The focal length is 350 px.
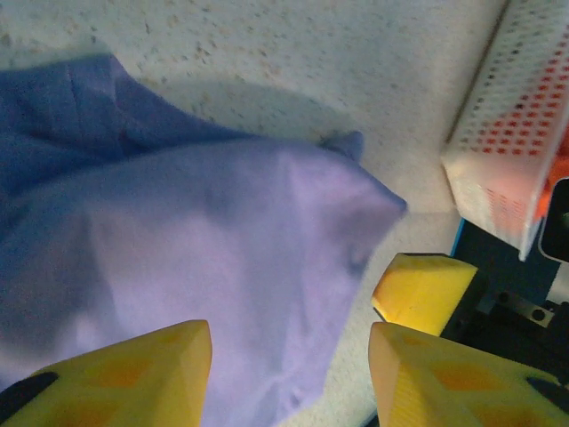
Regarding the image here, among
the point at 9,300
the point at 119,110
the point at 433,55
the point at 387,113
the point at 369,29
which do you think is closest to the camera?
the point at 9,300

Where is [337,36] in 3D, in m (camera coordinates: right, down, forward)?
(0.031, -0.102, 0.199)

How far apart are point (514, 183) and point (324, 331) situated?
25.2cm

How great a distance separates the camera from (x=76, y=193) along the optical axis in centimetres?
9.9

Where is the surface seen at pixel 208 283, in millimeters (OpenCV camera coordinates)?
(-31, 29, 143)

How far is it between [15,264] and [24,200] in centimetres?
1.8

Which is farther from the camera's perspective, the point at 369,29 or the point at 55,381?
the point at 369,29

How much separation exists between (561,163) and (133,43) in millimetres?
353

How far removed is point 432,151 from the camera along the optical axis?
38.0 cm

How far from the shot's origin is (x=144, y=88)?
0.123 m

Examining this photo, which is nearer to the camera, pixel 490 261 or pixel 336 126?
pixel 336 126

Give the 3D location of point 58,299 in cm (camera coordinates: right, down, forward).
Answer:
(-6.9, 2.6, 10.4)

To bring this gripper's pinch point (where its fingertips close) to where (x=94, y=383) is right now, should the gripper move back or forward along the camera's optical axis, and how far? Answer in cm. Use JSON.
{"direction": "back", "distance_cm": 3.1}

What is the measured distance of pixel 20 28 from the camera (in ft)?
0.311

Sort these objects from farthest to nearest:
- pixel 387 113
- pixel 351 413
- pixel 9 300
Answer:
pixel 351 413 → pixel 387 113 → pixel 9 300

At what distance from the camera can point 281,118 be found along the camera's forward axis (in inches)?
7.25

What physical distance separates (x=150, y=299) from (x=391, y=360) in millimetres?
87

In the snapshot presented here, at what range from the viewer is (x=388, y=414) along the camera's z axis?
7.8cm

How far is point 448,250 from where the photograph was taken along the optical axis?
22.91 inches

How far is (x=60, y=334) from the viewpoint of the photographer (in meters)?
0.106

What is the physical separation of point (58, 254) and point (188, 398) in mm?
58

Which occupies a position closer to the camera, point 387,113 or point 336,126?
point 336,126

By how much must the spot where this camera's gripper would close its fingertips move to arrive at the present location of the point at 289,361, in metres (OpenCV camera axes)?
(0.002, 0.057, 0.118)

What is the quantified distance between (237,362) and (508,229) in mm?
400

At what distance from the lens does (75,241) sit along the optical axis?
101 millimetres

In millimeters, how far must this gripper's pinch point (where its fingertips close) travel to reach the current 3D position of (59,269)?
71

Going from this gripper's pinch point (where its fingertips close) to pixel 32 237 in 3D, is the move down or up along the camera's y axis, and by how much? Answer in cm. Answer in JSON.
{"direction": "up", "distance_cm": 2.7}
